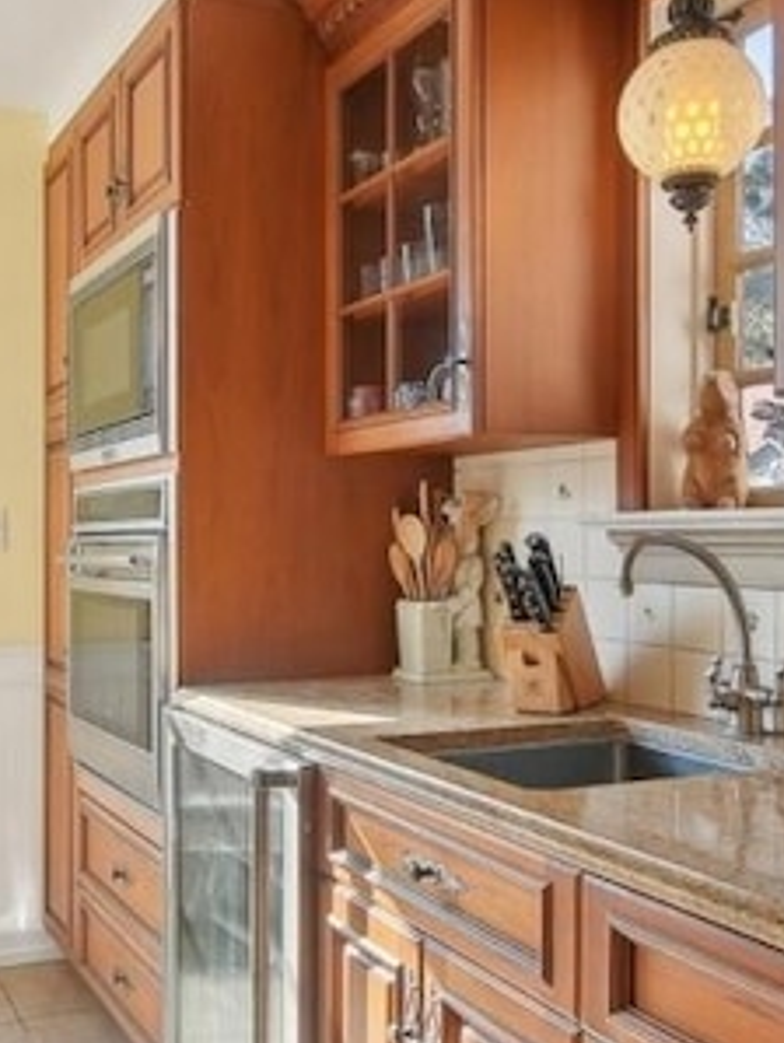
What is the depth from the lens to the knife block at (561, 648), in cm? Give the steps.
Opposite edges: (564, 590), (596, 706)
Real span across the view ≈ 20.2 cm
Apparent span = √((596 − 564)² + (706 − 590)²) = 120 px
Focal length ≈ 1210 px
Distance from the camera = focal length × real span / apparent span = 1210 × 20.2 / 120 = 203.7 cm
